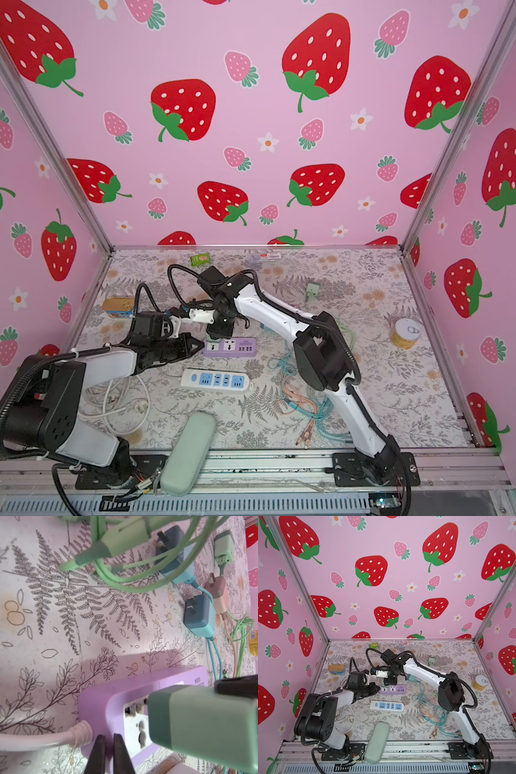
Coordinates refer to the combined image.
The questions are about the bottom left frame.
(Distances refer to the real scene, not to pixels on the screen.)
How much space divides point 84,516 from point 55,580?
5.7 centimetres

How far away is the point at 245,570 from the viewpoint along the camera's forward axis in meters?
0.61

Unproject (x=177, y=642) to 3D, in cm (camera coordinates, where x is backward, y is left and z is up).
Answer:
(-22.6, -6.2, 0.2)

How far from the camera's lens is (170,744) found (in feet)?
0.27

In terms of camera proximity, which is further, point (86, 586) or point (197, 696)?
point (86, 586)

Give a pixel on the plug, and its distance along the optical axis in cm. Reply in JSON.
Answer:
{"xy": [202, 724], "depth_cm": 7.4}

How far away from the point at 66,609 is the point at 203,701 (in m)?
0.10

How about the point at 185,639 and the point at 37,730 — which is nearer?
the point at 37,730

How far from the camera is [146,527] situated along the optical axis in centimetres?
7.7

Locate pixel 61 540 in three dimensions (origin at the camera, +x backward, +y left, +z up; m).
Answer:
(-0.112, 0.048, 0.069)

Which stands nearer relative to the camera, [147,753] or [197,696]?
[197,696]

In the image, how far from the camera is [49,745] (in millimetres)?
89

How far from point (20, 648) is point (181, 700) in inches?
3.56

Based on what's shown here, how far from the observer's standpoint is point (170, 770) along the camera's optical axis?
0.19 metres

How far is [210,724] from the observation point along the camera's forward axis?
7.2cm

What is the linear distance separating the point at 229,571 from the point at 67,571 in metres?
0.46

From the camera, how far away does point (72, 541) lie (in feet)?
0.39

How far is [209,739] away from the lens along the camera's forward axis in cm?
7.2

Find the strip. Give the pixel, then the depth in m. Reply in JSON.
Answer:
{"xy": [100, 706], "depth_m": 0.097}
